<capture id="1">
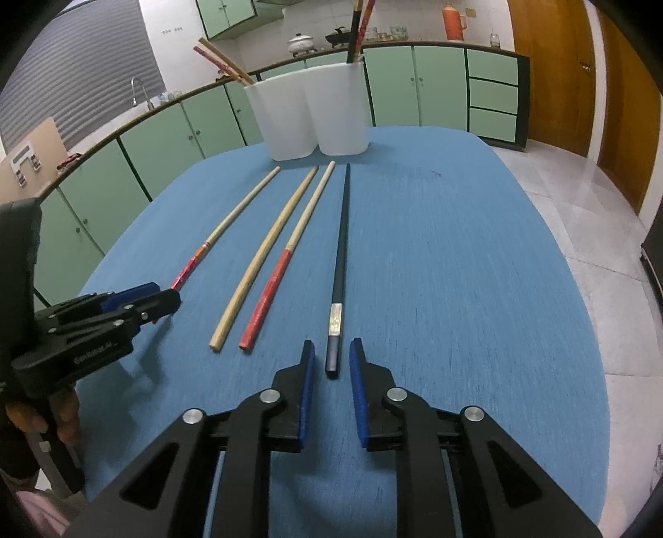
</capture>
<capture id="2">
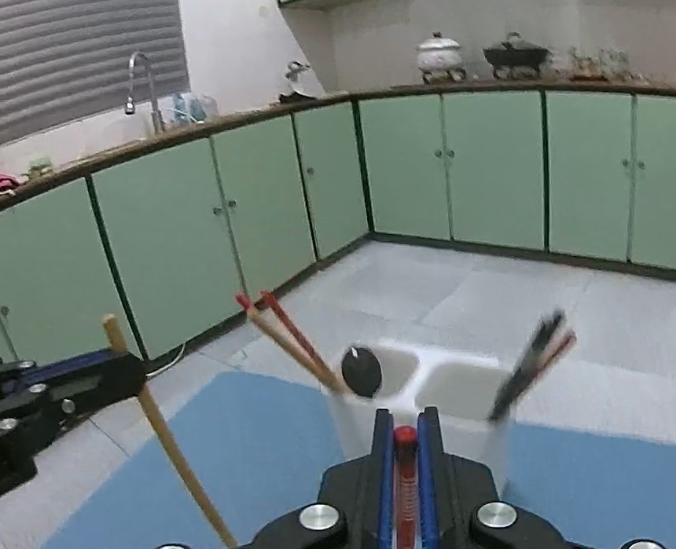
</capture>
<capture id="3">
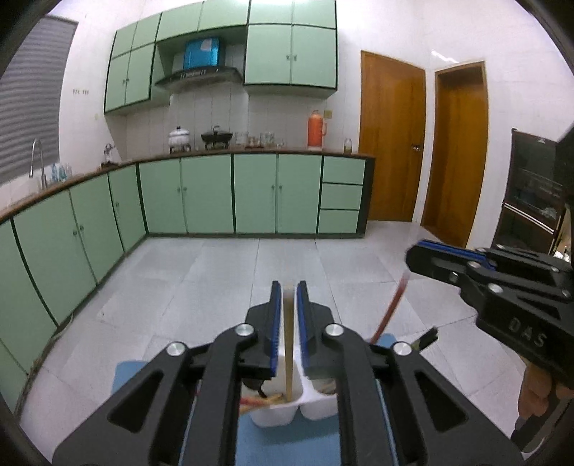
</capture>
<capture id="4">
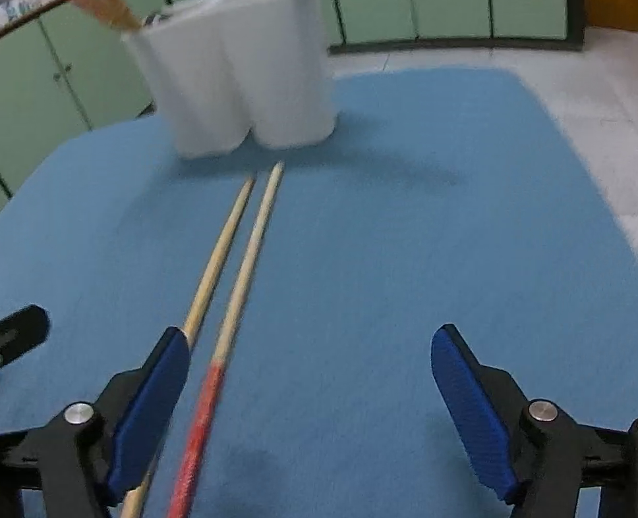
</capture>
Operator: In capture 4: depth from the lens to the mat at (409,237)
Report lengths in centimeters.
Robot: From the lens, the mat at (409,237) is about 21.5 centimetres away.
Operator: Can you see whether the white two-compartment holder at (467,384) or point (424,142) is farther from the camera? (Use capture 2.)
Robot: Between the white two-compartment holder at (467,384) and point (424,142), the greater distance from the camera belongs to point (424,142).
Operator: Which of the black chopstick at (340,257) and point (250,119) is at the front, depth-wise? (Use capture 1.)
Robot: Of the two, the black chopstick at (340,257) and point (250,119), the one nearest the camera is the black chopstick at (340,257).
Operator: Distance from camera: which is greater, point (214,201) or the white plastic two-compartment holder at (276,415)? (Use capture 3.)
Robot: In terms of distance to the camera, between point (214,201) and the white plastic two-compartment holder at (276,415) the larger belongs to point (214,201).
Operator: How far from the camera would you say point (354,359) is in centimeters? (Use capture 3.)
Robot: Point (354,359) appears at a camera distance of 6.2 centimetres.
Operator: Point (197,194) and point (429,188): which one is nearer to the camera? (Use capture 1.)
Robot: For point (197,194) versus point (429,188), closer to the camera is point (429,188).
